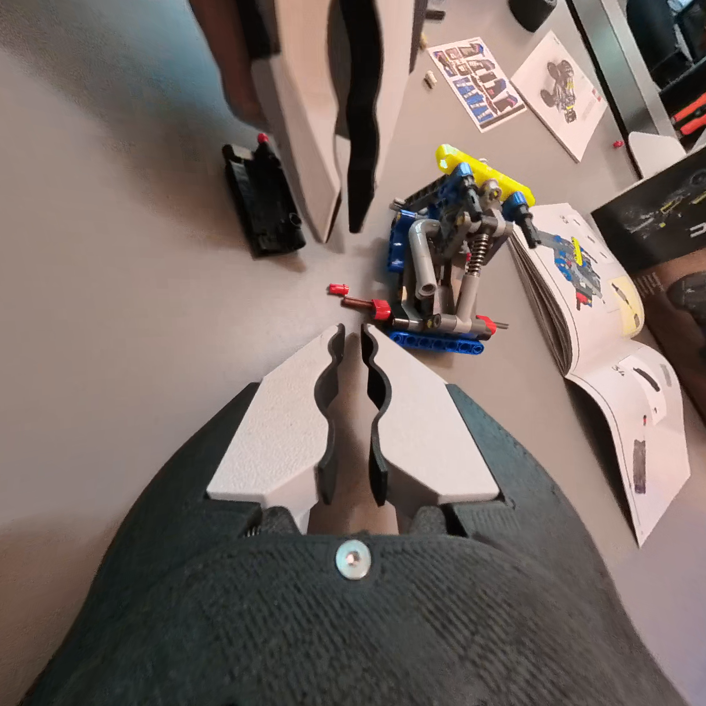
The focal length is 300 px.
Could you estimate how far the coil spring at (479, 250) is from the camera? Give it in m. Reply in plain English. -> Estimated at 0.131 m.
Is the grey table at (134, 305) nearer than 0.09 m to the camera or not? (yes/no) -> No.
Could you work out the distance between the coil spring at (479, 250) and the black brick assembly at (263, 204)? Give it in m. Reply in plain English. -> About 0.105 m apart.
